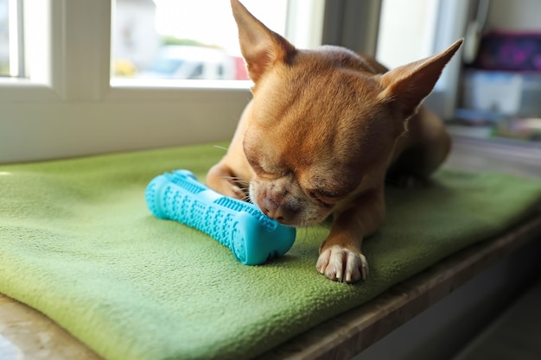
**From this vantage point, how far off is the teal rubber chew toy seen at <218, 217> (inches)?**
22.9 inches

